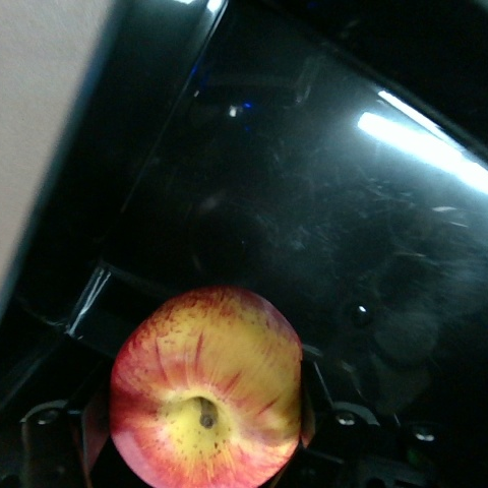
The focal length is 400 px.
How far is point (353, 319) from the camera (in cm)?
23.2
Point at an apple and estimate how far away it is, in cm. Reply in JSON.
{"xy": [206, 386], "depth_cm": 12.2}
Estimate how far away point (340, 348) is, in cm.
23.9
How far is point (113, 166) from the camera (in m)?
0.21
